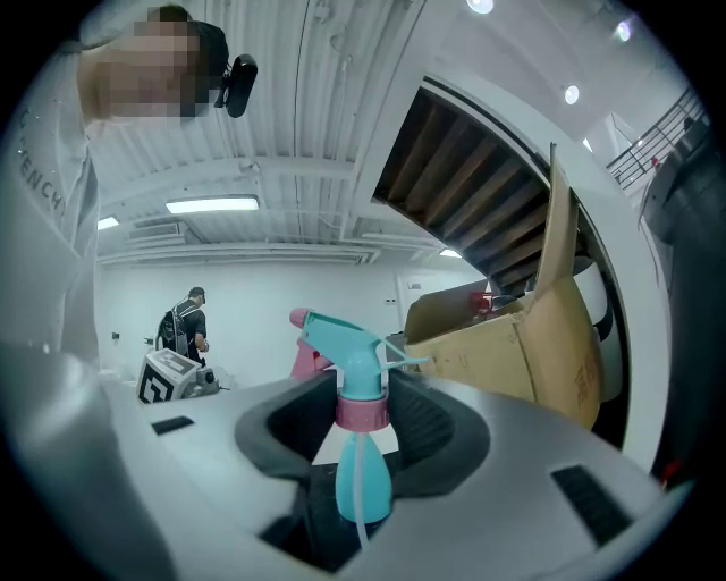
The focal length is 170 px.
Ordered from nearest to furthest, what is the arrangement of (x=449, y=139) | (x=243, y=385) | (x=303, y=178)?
1. (x=449, y=139)
2. (x=303, y=178)
3. (x=243, y=385)

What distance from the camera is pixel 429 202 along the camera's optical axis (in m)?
1.80

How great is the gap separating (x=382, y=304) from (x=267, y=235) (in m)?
2.29

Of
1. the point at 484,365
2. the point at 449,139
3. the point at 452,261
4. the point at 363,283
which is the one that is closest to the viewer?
the point at 484,365

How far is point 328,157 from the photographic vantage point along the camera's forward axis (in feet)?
5.01

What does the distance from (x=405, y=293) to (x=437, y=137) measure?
7.979ft

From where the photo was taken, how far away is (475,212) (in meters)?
1.51

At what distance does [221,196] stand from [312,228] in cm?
139.1

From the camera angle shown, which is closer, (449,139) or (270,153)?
(449,139)

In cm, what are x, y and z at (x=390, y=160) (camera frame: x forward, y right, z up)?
(152.0, 28.7, 132.1)

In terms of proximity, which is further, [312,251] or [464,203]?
[312,251]

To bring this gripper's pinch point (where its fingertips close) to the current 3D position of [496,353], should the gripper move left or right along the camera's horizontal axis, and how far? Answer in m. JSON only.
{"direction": "right", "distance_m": 0.261}

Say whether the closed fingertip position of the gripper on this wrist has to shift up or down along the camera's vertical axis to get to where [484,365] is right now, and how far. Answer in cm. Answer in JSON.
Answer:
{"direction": "down", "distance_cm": 10.8}

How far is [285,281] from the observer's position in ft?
8.68

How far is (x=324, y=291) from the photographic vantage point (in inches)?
109.16

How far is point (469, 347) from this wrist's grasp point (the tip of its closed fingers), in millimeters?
342

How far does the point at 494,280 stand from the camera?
2077 mm

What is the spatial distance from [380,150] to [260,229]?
212.7 cm

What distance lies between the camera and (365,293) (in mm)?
2938

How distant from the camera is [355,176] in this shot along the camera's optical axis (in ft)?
5.06

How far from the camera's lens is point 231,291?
236.4 cm

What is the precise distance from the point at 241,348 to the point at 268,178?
2.33 m

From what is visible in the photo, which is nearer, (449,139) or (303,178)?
(449,139)

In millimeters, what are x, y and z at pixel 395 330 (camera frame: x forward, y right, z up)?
(2839, 550, -726)

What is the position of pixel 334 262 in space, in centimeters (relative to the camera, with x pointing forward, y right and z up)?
(297.4, -51.1, 45.1)

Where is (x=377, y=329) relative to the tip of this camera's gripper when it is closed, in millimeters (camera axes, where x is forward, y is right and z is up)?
(2664, 241, -631)

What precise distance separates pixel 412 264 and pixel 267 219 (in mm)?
2724
